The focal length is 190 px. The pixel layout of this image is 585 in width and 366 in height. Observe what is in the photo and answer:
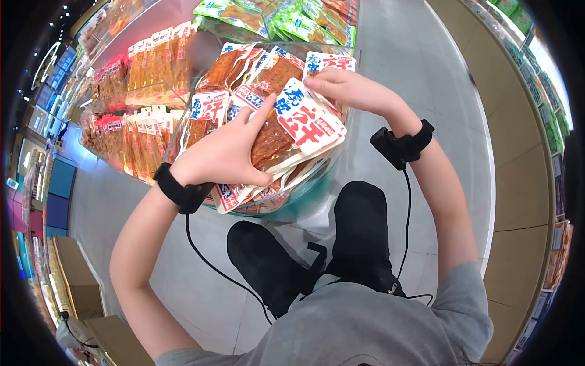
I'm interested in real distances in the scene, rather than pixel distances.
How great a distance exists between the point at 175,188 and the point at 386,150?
28.5 cm

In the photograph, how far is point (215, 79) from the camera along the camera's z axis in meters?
0.29

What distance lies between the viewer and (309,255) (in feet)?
2.49

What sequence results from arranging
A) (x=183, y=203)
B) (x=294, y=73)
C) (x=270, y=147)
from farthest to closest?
(x=294, y=73)
(x=270, y=147)
(x=183, y=203)

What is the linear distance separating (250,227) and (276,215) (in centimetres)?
24.3

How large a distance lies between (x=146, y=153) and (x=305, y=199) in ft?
1.96

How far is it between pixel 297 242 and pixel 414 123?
2.306 feet

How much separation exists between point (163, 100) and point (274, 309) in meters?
0.63

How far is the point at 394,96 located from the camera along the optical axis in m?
0.18

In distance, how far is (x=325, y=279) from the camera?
431mm

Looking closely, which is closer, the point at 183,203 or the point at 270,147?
the point at 183,203

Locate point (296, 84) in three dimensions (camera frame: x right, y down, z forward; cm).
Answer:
(0.5, -12.9, 23.7)

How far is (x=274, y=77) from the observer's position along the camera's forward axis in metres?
0.29

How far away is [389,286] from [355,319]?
9.77 inches

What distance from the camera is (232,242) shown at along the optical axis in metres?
0.51

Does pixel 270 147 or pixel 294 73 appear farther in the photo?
pixel 294 73

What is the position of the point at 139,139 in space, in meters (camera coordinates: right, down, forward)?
(-0.368, -0.092, 0.330)

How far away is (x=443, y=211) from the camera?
0.645ft

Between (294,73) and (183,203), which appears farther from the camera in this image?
(294,73)

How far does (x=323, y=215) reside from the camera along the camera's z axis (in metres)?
0.83

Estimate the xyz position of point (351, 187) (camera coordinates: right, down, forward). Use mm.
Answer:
(172, 27, 529)

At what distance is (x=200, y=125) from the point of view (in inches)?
11.33

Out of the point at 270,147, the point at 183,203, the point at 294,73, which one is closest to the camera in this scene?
the point at 183,203
